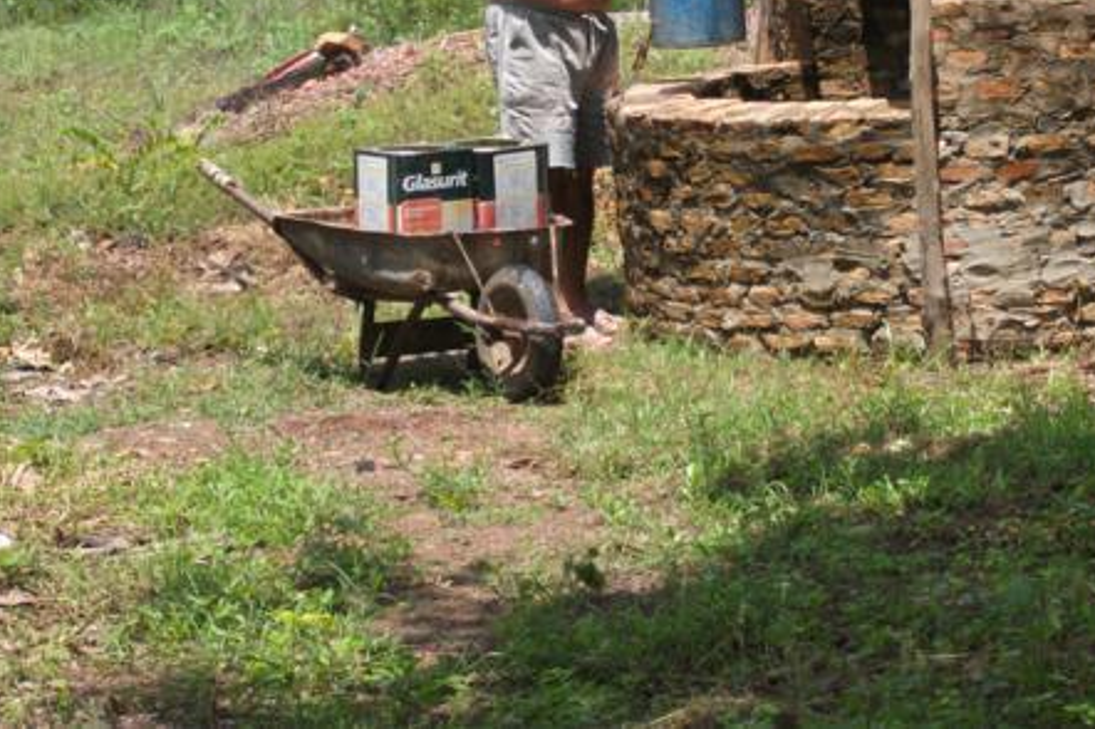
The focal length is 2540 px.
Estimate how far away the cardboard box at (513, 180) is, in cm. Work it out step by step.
Edges: (508, 140), (508, 231)
Real size: about 31.3 cm
Size in the image = 231 - 140 = 91 px
Distance = focal length * real size / size in the image = 2540 * 31.3 / 91 = 873.6 cm
